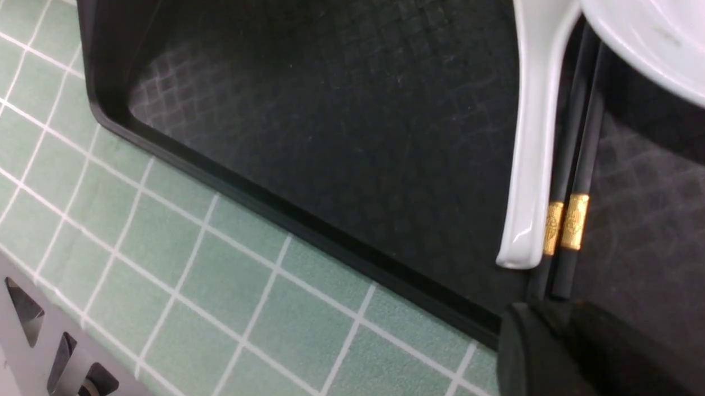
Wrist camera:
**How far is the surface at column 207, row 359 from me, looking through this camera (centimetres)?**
26.6

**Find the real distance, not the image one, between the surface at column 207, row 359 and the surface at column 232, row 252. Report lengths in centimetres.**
5.7

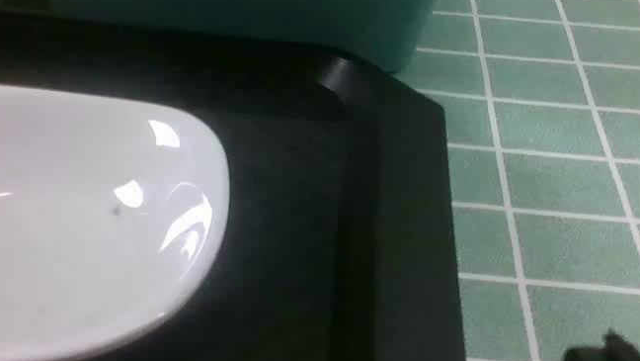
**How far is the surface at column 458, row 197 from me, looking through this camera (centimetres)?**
36.9

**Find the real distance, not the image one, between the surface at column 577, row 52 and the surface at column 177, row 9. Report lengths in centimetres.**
20.9

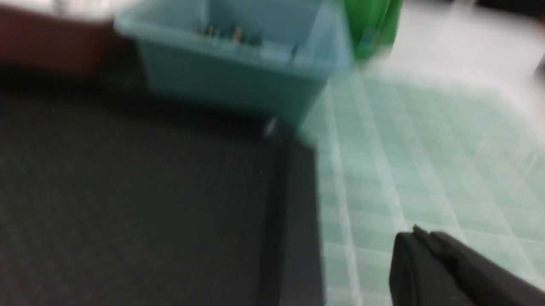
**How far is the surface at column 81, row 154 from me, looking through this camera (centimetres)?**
34.5

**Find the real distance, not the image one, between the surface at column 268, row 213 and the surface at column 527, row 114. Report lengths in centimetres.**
49.5

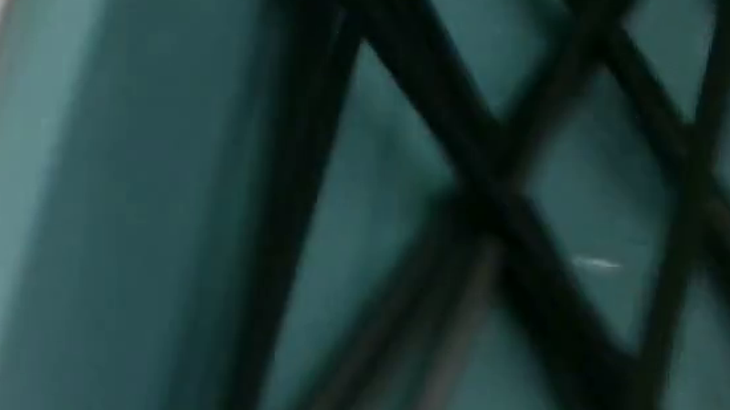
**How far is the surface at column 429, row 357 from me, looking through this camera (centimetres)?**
29.3

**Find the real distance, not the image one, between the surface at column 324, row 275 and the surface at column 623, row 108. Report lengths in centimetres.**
9.4

